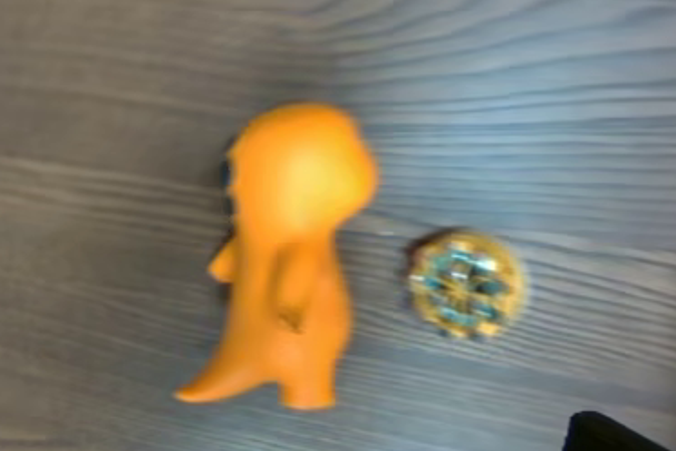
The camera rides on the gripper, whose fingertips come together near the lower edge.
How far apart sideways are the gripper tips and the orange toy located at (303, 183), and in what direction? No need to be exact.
right by 1cm
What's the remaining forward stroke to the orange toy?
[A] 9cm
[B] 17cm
[B]
